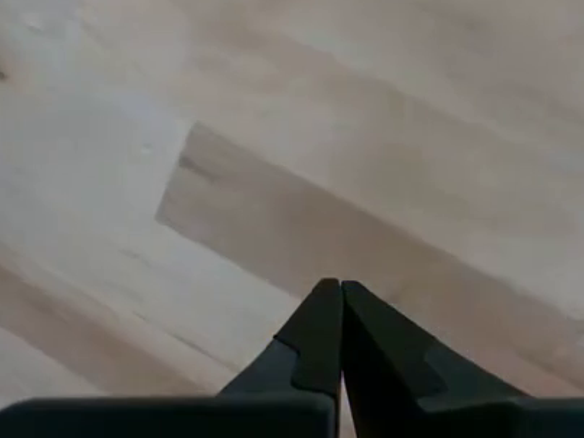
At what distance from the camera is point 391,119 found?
168mm

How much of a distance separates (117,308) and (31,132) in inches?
3.38

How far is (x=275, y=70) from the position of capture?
175 millimetres

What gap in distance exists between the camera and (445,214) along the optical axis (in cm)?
16.9

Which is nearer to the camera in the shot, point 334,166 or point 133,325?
point 334,166

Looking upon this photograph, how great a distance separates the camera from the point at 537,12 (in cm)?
15.2

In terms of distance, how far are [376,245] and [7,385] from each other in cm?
19.4

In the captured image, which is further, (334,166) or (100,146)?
(100,146)

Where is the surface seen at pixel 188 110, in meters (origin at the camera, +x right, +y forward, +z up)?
(-0.041, 0.186, 0.043)

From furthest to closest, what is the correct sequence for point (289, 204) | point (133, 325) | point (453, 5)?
1. point (133, 325)
2. point (289, 204)
3. point (453, 5)

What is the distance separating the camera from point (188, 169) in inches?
7.47

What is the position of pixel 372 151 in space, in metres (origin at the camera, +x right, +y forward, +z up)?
(0.030, 0.171, 0.025)

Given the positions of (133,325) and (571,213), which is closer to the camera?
(571,213)

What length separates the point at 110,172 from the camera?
0.650 ft

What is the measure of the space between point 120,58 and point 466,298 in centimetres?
16.4

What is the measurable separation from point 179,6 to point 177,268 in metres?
0.10

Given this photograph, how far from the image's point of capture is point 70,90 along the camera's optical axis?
196 mm

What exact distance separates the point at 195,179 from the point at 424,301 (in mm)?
101

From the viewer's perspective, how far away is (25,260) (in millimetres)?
216

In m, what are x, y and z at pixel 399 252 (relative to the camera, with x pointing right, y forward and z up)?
(0.040, 0.175, -0.012)

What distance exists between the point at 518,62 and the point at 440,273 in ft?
0.26

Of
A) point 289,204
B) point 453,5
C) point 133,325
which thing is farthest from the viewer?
point 133,325

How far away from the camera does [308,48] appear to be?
6.73 inches
